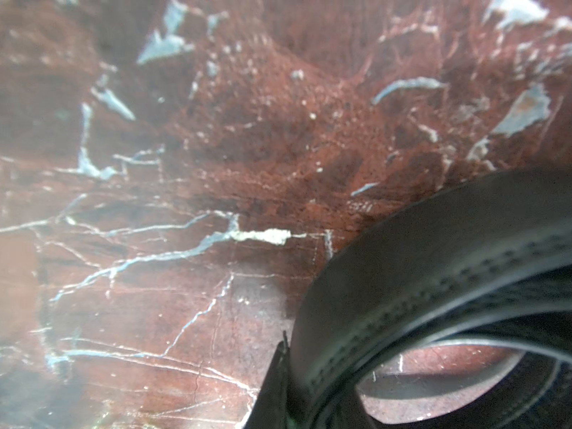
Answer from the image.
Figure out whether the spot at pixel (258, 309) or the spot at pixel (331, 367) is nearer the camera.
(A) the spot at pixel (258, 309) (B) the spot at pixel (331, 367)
B
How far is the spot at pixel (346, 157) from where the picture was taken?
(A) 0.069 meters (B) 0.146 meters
A
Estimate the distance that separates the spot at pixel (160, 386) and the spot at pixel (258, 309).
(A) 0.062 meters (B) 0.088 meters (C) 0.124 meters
B
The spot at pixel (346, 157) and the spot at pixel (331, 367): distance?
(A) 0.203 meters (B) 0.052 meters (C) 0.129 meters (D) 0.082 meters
B
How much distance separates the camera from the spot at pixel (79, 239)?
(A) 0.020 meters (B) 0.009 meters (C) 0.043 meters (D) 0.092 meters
D
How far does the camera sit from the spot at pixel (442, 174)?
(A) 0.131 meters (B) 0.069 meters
B
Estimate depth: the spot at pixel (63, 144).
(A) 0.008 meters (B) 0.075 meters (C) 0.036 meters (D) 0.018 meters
B
